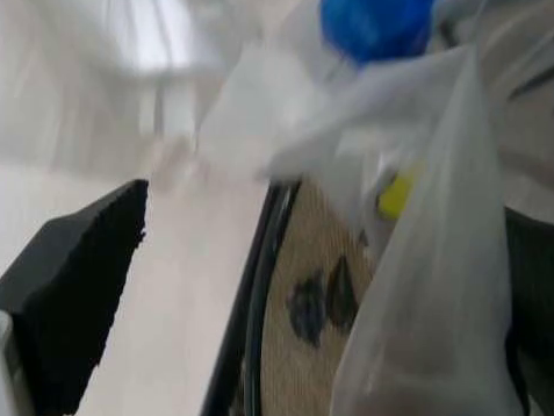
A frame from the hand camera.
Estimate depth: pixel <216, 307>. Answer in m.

0.488 metres from the camera.

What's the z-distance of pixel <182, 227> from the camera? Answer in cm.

Somewhere near 42.7 centimetres.

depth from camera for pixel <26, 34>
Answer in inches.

10.2 inches.

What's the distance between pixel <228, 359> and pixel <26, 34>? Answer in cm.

That's roughly 37.6 centimetres.

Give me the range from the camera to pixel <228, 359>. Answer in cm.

Close to 51.7 centimetres.

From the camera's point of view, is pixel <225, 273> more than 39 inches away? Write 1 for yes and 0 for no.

0

